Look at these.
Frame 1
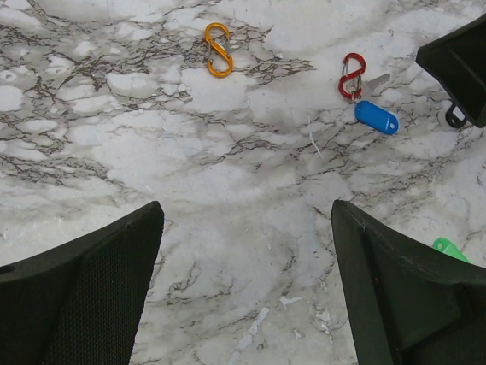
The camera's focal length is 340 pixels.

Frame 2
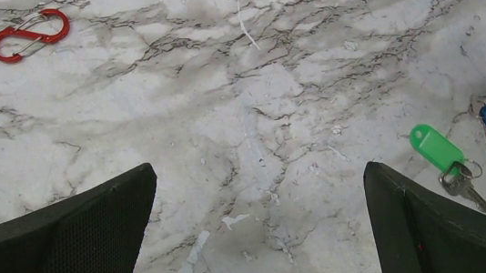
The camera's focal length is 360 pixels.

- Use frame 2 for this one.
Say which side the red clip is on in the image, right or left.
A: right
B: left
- B
